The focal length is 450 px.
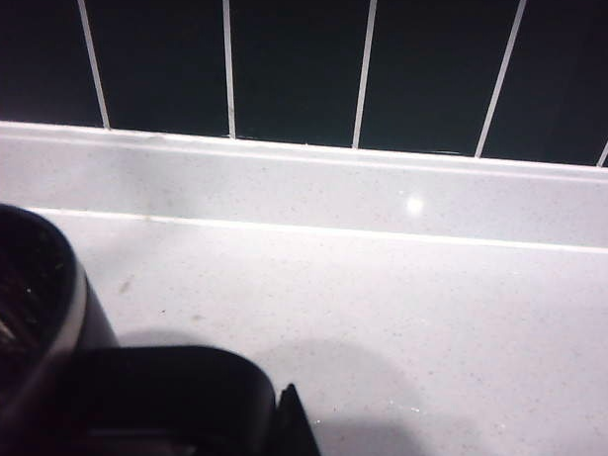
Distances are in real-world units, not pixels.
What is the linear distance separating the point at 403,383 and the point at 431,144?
0.146 meters

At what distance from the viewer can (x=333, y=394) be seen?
0.665ft

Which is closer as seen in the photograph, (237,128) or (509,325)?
(509,325)

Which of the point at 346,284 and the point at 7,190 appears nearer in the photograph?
the point at 346,284

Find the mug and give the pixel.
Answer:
(32,291)

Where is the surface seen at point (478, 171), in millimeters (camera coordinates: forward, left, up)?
(275, -108, 35)

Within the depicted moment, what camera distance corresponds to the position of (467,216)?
0.951 ft

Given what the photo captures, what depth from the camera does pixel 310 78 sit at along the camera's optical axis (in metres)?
0.259

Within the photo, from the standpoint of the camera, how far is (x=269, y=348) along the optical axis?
221 mm

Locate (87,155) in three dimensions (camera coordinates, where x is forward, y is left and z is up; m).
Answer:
(0.279, 0.132, 0.044)

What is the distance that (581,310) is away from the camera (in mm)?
255

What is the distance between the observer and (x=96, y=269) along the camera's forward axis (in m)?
0.261

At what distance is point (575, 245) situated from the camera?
0.982 ft

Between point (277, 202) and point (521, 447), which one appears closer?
point (521, 447)

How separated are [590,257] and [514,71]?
137 millimetres

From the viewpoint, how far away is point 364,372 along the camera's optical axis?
21.3cm

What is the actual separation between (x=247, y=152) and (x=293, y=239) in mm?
63

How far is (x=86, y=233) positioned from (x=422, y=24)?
0.768ft
